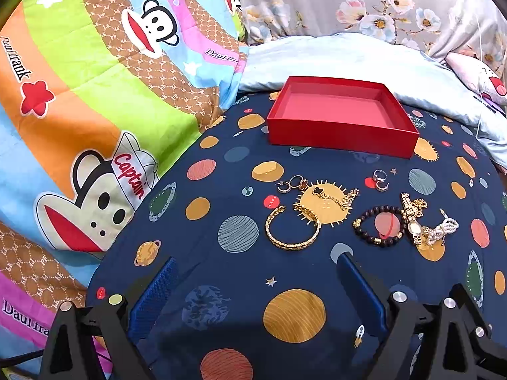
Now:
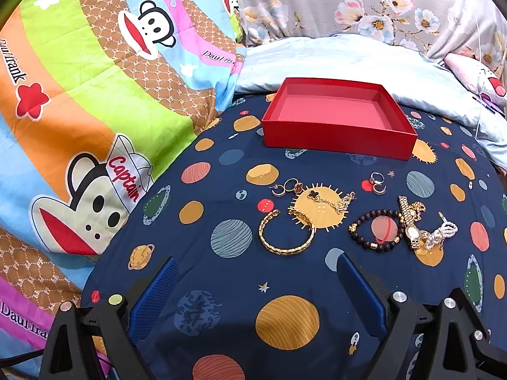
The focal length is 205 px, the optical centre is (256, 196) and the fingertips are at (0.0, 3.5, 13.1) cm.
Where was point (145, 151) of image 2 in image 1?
[151, 148]
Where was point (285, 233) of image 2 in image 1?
[291, 228]
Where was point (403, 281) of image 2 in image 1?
[406, 276]
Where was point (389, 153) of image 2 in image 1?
[392, 151]
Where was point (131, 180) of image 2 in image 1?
[136, 177]
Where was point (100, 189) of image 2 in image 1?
[105, 186]
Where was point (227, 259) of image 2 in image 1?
[234, 255]
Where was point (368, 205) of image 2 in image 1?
[372, 201]
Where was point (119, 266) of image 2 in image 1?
[125, 263]
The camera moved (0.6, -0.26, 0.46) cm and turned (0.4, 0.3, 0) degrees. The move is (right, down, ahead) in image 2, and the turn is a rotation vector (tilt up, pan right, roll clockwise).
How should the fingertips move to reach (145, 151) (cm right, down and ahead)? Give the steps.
Match in image 1: (151, 148)
Lens distortion: too large to triangulate
Estimated depth ≈ 29.6 cm
Right of the camera ≈ -18.1 cm
Down from the camera ≈ -7.5 cm
Offset = (right, down, depth) - fingertips = (-18.1, -7.5, 29.6) - (0.0, 3.5, 13.1) = (-18.1, -11.0, 16.5) cm
Would closing now pinch that exact spot? no
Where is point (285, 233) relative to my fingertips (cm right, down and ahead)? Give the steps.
Match in image 1: (291, 228)
Lens distortion: small
With the camera's turn undone = (291, 228) rotated by (-0.4, -0.3, 0) degrees = (290, 229)
Parallax in x = 290 - 285 = 5 px, too small to triangulate
Estimated depth ≈ 21.8 cm
Right of the camera = (x - centre x) · depth / focal length = (285 - 256) · 21.8 / 205 = 3.1 cm
Down from the camera = (y - centre y) · depth / focal length = (233 - 196) · 21.8 / 205 = 3.9 cm
Offset = (right, down, depth) - fingertips = (3.1, 3.9, 21.8) - (0.0, 3.5, 13.1) = (3.1, 0.4, 8.7) cm
Would closing now pinch that exact spot? no
